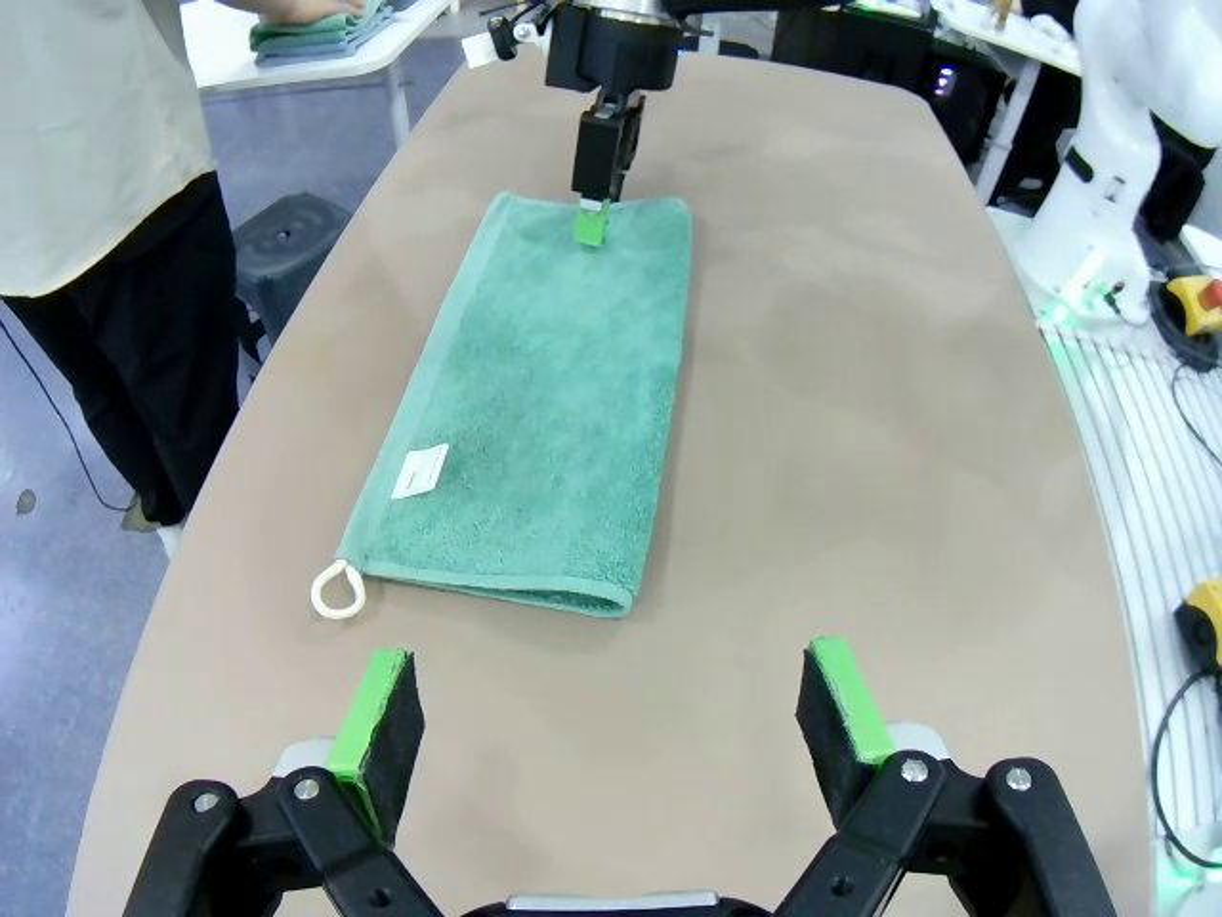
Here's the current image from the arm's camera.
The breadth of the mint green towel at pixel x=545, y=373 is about 17.0 cm.
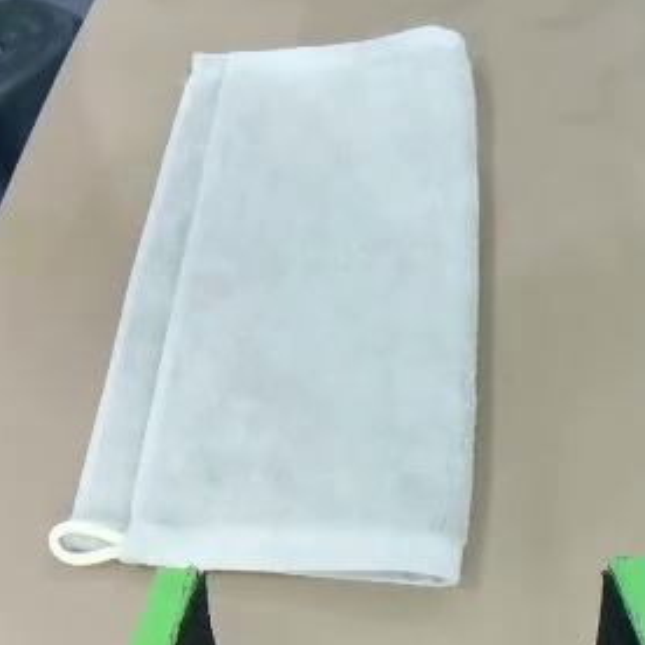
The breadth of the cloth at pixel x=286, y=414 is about 18.8 cm.
